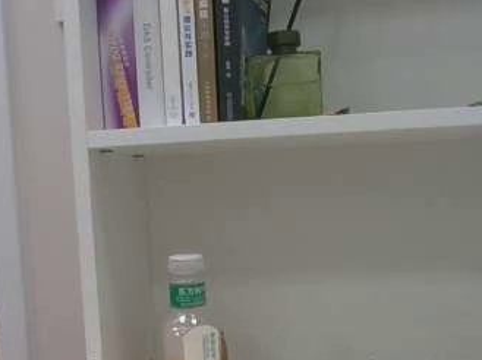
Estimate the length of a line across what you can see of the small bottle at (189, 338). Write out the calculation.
Real size ~ 6.4 cm
Endpoints: (164, 338), (221, 338)
Size in pixels = 221 - 164 = 57 px
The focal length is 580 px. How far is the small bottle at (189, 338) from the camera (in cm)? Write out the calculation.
Depth = focal length * real size / size in pixels = 580 * 6.4 / 57 = 65.1 cm
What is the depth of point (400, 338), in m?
0.830
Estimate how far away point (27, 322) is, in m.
0.910
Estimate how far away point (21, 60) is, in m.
0.882
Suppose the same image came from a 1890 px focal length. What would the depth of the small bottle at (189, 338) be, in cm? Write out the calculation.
Depth = focal length * real size / size in pixels = 1890 * 6.4 / 57 = 212.2 cm
